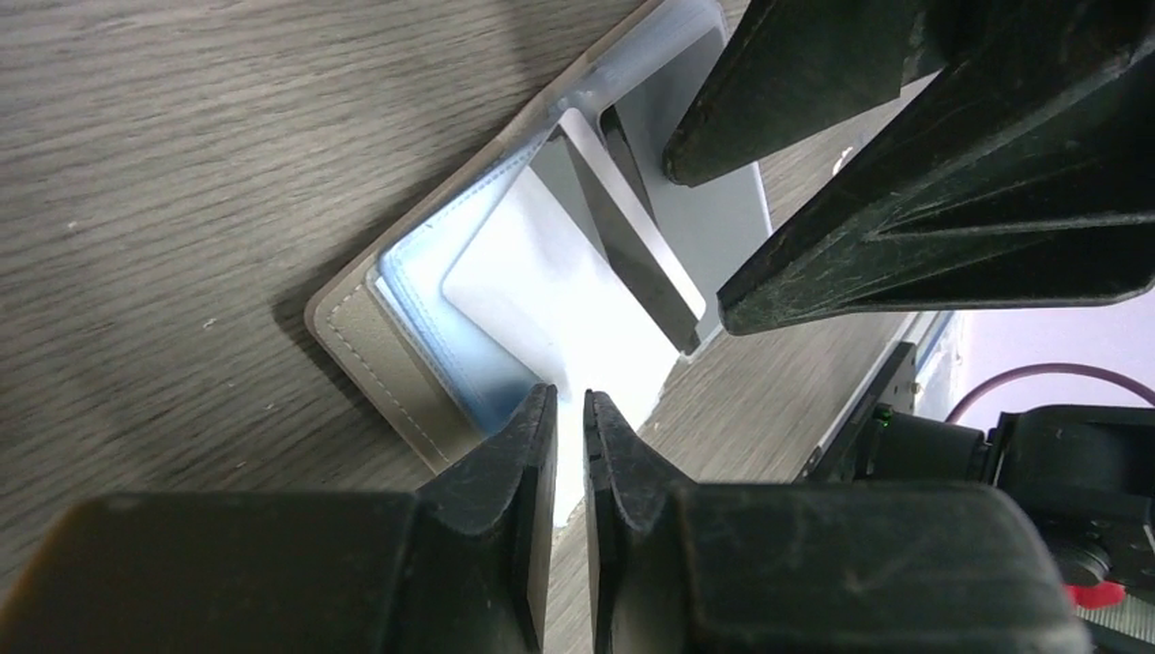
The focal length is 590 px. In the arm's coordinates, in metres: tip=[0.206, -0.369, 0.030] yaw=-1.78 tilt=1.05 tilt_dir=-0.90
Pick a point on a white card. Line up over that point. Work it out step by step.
White card: pixel (542, 289)
Where the gripper would land: (526, 391)
Offset right in the picture ≈ -0.006 m, after correcting for the viewing angle (in raw pixels, the point is right of the landing spot)
Offset up in the picture ≈ 0.028 m
Picture right, in the arm's axes = (cos(yaw), sin(yaw)) = (cos(-1.78), sin(-1.78)) = (-0.208, -0.978)
Picture up, in the arm's axes = (-sin(yaw), cos(yaw)) = (0.978, -0.208)
Move = offset right × picture right + offset up × picture up = -0.006 × (-0.208, -0.978) + 0.028 × (0.978, -0.208) = (0.029, 0.000) m
Goal = tip + move = (0.206, -0.369) + (0.029, 0.000) = (0.235, -0.369) m
Length of the move = √(0.029² + 0.000²) = 0.029 m
Lined up already (within 0.02 m)? 0.029 ≥ 0.02, so no
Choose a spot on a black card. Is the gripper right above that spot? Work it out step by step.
Black card: pixel (643, 258)
Where the gripper would land: (526, 391)
Offset right in the picture ≈ 0.029 m
Offset up in the picture ≈ 0.035 m
Picture right, in the arm's axes = (cos(yaw), sin(yaw)) = (cos(-1.78), sin(-1.78)) = (-0.208, -0.978)
Picture up, in the arm's axes = (-sin(yaw), cos(yaw)) = (0.978, -0.208)
Move = offset right × picture right + offset up × picture up = 0.029 × (-0.208, -0.978) + 0.035 × (0.978, -0.208) = (0.028, -0.036) m
Goal = tip + move = (0.206, -0.369) + (0.028, -0.036) = (0.234, -0.405) m
Length of the move = √(0.028² + (-0.036)²) = 0.046 m
Lined up (within 0.02 m)? 0.046 ≥ 0.02, so no
